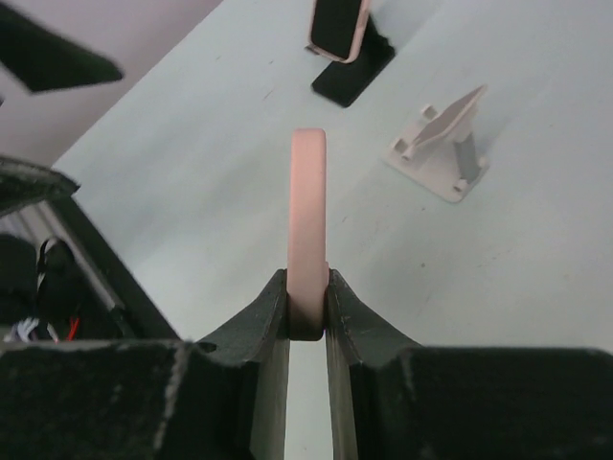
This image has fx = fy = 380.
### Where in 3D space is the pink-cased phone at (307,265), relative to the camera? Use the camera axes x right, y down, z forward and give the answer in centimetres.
(-0.1, 1.0, 11.7)

